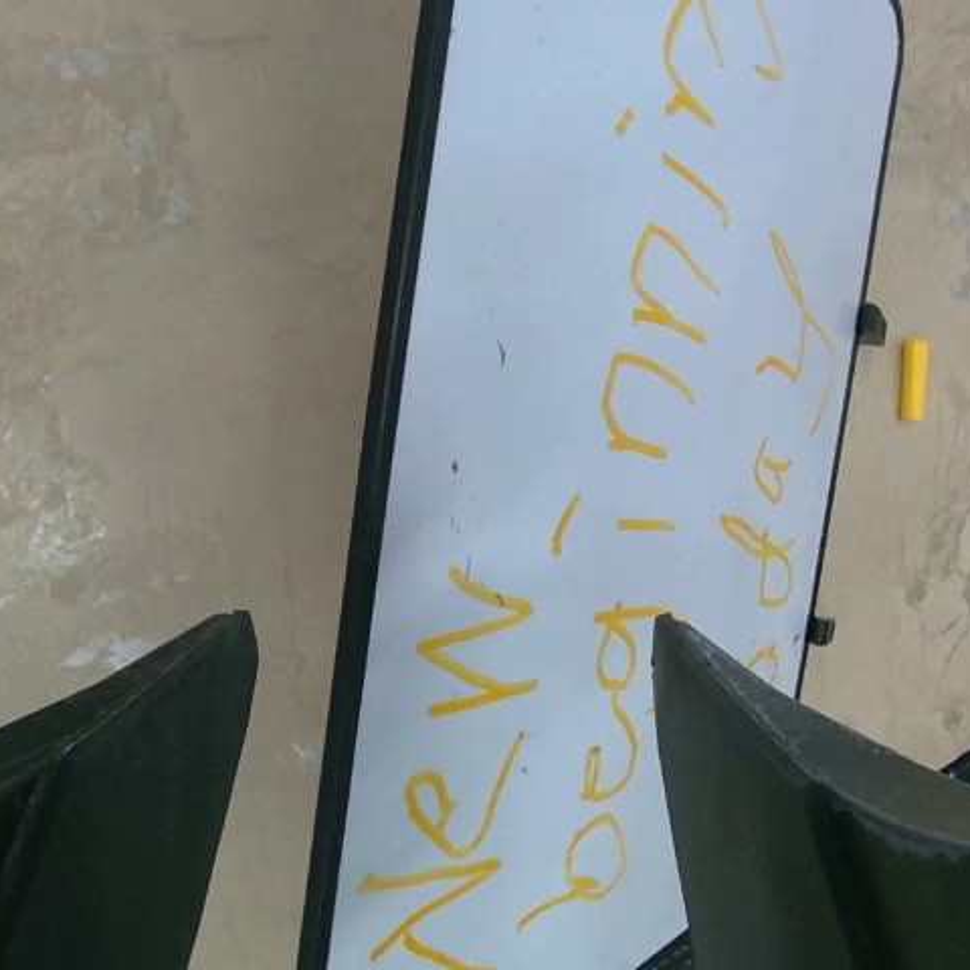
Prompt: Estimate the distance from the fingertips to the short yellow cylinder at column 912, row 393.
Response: 15.2 in

